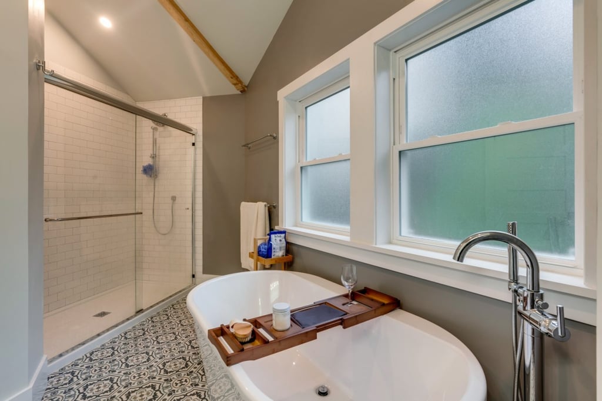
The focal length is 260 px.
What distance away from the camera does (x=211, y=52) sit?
2.87m

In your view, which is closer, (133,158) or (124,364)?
(124,364)

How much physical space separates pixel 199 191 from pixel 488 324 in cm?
337

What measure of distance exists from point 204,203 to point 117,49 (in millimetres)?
2038

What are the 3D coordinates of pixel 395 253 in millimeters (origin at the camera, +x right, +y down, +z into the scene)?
(491, 275, 1366)

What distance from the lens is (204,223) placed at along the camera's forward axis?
3562 millimetres

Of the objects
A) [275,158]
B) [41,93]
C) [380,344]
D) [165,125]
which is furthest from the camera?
[165,125]

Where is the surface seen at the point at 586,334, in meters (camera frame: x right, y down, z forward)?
(0.88, 0.41, 0.81)

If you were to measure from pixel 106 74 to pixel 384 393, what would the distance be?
4.30m

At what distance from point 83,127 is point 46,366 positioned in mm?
2328

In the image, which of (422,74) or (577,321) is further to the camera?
(422,74)

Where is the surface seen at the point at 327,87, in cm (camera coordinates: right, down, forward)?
(21, -92, 215)

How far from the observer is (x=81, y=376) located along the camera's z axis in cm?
180

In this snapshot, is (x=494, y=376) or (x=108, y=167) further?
(x=108, y=167)

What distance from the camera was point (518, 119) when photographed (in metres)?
1.08

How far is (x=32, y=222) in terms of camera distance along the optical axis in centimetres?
157

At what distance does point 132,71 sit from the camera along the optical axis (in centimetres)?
332

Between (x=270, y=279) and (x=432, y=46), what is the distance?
6.07 ft

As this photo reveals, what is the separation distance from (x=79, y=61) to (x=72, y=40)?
0.20 metres

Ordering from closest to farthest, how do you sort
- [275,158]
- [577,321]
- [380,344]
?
1. [577,321]
2. [380,344]
3. [275,158]

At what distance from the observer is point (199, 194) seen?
11.8ft

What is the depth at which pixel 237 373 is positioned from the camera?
890mm

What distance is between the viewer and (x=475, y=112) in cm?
122
